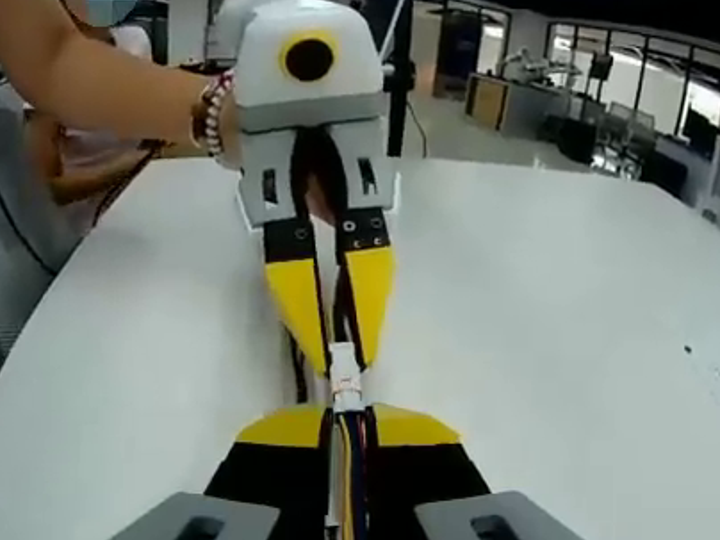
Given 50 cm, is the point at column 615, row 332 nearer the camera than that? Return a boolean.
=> true
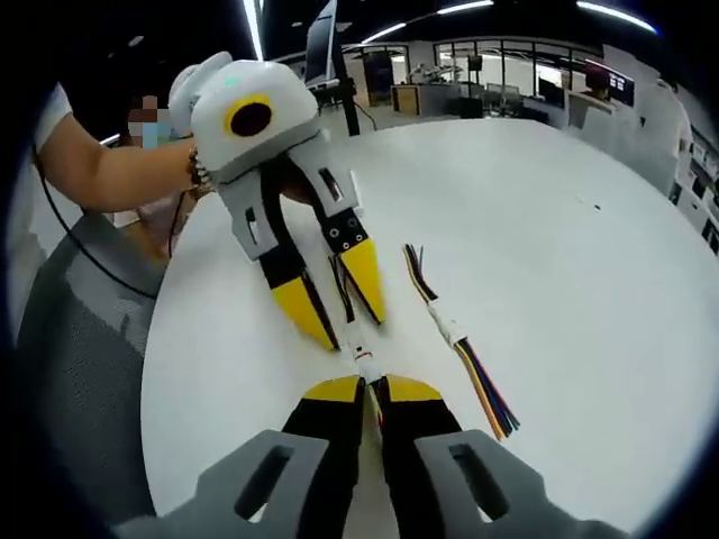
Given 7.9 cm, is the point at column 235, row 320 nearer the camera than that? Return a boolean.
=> false
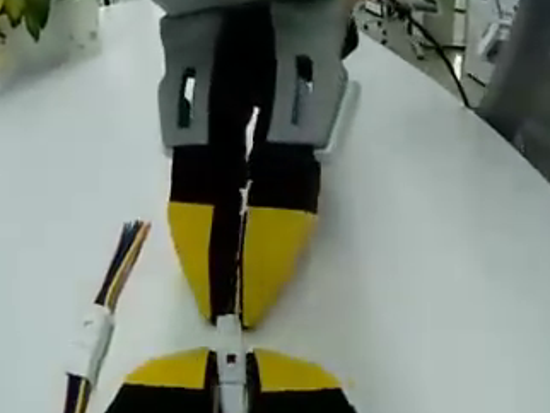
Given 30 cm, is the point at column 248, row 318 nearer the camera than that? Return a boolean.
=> true
